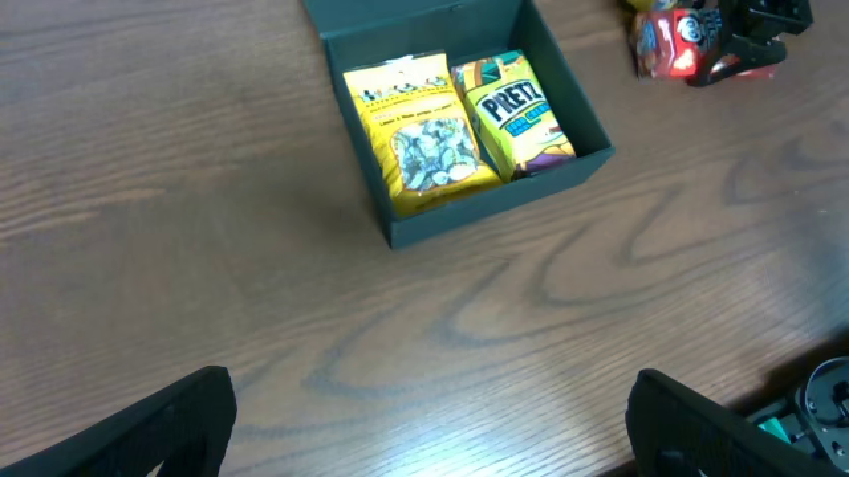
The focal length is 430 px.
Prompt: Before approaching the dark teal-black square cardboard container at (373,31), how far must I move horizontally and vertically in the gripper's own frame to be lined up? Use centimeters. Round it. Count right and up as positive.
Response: (-5, 7)

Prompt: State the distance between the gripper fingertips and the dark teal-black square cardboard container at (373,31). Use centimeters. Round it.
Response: 37

